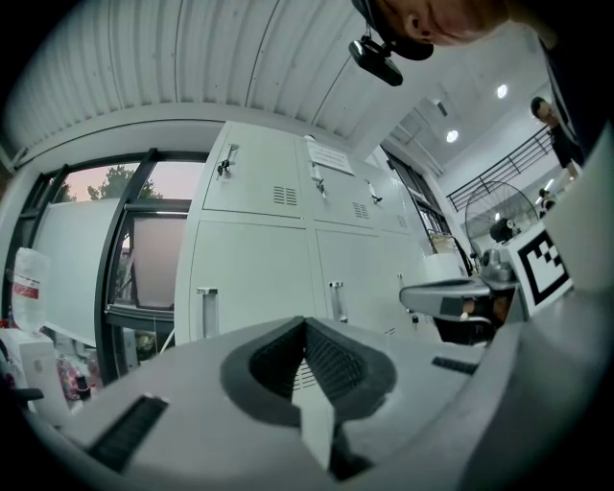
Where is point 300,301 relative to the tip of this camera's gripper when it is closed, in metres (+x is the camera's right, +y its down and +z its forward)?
(-0.021, 0.067, 0.193)

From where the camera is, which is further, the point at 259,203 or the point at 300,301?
the point at 259,203

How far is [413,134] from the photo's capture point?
10.309 feet

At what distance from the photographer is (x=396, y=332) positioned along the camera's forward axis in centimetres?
37.9

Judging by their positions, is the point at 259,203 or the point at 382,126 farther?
the point at 382,126

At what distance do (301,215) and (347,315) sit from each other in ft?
0.943

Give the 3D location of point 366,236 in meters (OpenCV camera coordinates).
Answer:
(0.198, -0.033, 0.466)

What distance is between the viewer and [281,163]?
1.425ft

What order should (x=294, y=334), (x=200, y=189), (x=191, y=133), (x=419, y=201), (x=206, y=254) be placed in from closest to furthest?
1. (x=294, y=334)
2. (x=206, y=254)
3. (x=200, y=189)
4. (x=191, y=133)
5. (x=419, y=201)

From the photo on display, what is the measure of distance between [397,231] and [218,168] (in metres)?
0.684

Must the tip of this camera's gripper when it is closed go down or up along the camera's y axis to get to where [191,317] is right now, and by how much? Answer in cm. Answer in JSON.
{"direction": "down", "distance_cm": 7.7}

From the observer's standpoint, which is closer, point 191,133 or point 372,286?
point 372,286

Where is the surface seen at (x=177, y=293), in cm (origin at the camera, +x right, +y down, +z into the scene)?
(-23.9, 8.9, 20.9)

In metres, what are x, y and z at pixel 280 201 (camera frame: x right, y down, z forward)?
(-0.071, -0.120, 0.377)

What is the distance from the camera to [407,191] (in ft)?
3.379

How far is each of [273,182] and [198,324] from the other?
38.8 cm

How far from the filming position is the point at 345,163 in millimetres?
594

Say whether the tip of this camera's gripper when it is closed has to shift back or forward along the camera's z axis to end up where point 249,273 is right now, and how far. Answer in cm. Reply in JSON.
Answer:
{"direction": "forward", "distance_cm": 17.2}

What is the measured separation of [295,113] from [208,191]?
1.521 metres

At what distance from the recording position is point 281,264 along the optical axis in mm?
317

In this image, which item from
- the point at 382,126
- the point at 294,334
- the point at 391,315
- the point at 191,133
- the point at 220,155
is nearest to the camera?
the point at 294,334

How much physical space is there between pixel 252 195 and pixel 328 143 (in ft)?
4.934

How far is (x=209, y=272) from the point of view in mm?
249

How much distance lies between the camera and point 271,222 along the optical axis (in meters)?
0.344

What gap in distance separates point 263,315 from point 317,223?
0.266 m

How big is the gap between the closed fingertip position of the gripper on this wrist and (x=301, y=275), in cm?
21.8

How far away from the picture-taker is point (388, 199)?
25.30 inches
